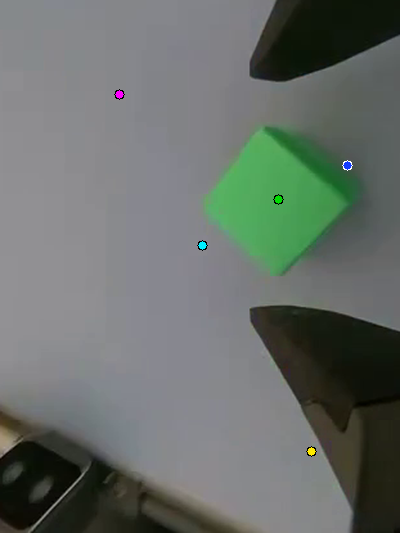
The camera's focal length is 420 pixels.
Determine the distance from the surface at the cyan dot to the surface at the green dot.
2.2 inches
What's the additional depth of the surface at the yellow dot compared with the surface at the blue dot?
1.4 inches
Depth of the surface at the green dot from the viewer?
4.7 inches
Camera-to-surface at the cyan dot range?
6.7 inches
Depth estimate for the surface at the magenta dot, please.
6.7 inches
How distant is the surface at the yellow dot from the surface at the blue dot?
4.4 inches
